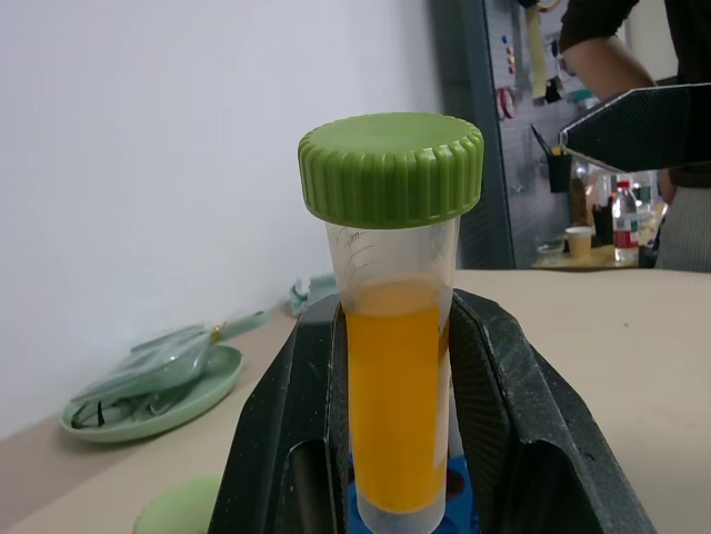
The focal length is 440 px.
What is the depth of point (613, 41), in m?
0.693
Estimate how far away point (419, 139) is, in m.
0.073
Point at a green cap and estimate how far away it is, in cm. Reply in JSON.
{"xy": [383, 169], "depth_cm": 6.7}
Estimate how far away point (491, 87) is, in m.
1.116
